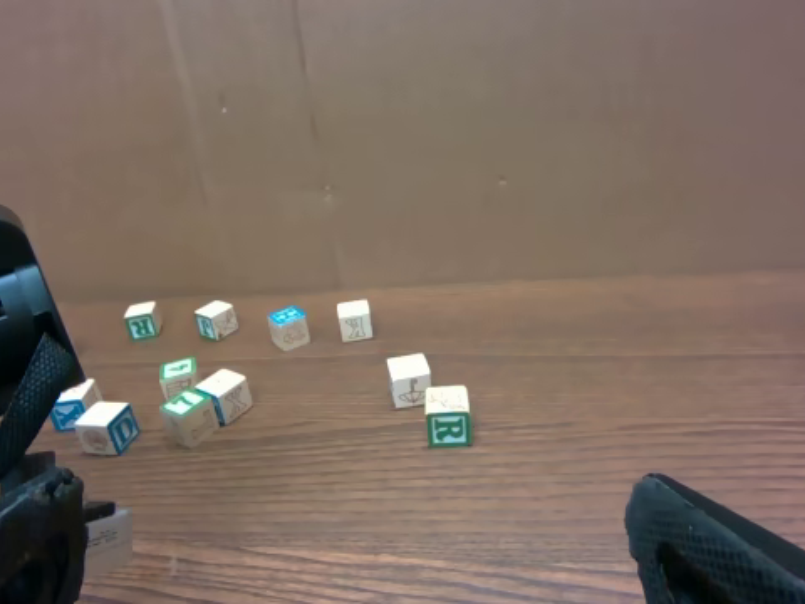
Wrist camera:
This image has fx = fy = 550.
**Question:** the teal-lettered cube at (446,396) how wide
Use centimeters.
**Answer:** 3.0 cm

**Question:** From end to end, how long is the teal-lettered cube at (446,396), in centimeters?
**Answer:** 4.2 cm

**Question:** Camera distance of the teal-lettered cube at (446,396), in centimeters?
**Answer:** 38.6 cm

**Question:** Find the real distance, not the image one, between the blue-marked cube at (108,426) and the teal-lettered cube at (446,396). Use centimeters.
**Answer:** 25.6 cm

